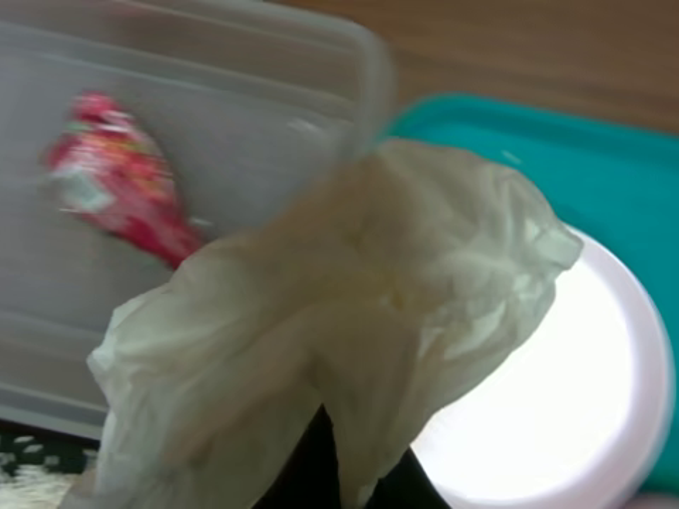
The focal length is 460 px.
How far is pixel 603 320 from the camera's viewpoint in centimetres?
26.4

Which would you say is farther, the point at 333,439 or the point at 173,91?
the point at 173,91

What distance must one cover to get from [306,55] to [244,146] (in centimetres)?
6.8

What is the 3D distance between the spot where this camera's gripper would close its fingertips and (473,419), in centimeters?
20.8

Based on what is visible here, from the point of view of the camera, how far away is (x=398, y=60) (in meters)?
0.285

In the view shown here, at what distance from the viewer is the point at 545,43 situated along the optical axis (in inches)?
11.05

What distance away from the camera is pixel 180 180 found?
11.31 inches

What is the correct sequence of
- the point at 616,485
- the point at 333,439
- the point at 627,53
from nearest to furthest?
the point at 333,439 → the point at 616,485 → the point at 627,53

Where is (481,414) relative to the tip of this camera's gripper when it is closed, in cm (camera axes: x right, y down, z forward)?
(8.4, 6.4, 18.0)

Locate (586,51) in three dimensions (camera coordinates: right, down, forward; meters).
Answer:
(0.154, -0.127, 0.279)

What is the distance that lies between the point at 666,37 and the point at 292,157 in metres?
0.245

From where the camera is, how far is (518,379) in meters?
0.274

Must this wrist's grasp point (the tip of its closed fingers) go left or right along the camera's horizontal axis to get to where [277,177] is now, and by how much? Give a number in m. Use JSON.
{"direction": "left", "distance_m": 0.040}

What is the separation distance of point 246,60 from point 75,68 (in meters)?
0.108

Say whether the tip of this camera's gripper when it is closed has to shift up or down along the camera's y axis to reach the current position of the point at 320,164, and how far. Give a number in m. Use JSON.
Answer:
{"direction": "up", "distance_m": 0.089}

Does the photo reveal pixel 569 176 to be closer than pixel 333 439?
No

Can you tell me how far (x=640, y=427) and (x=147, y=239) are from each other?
299 millimetres

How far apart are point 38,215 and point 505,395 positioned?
1.016 feet

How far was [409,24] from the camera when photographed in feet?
0.935

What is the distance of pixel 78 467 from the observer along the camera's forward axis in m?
0.294

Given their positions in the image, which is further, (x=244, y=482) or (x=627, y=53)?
(x=627, y=53)

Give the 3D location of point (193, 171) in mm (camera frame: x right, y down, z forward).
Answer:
(-90, -51, 287)

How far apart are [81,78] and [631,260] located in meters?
0.358

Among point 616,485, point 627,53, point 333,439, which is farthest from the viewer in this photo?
point 627,53

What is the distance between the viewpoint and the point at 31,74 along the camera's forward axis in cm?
29.0

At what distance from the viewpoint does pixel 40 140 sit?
0.956ft

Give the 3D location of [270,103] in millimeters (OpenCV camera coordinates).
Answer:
(-42, -92, 281)
